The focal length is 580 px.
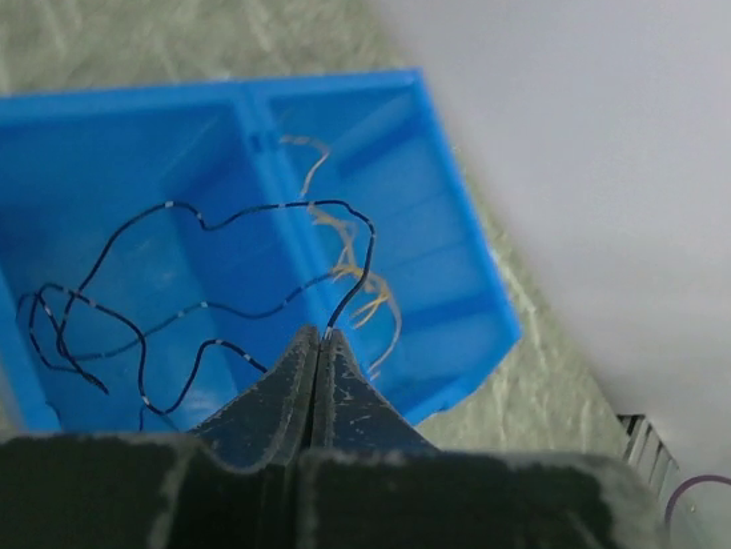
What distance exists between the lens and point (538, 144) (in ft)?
1.927

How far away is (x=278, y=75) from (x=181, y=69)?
0.087 m

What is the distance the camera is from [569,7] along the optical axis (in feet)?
1.646

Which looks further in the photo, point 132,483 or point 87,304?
point 87,304

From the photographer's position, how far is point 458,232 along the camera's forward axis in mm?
411

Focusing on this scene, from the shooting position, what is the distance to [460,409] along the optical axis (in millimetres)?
514

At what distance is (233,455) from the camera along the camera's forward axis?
0.071 m

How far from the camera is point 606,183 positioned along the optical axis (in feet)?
1.870

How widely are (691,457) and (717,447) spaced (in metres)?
0.038

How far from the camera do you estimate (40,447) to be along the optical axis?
0.111 ft

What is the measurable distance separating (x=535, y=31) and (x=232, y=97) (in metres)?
0.348

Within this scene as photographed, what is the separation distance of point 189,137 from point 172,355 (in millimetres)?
135

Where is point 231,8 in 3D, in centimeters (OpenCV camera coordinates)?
(-10.8, -21.3, 45.6)

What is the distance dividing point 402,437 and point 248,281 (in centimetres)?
26.7

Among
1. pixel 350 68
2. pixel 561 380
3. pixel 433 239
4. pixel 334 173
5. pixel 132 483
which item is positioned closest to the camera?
pixel 132 483

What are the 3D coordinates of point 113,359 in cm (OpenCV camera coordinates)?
(-14.9, 5.0, 33.4)

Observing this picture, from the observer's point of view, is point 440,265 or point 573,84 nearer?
point 440,265

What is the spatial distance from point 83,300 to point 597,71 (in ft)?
1.514

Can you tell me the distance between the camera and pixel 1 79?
33.3 cm

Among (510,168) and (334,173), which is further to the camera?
(510,168)

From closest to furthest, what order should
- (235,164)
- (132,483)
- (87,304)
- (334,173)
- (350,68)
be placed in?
1. (132,483)
2. (235,164)
3. (87,304)
4. (334,173)
5. (350,68)

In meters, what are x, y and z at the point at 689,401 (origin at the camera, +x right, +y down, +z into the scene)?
(0.366, 0.144, 0.658)

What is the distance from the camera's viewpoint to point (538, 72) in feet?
1.795
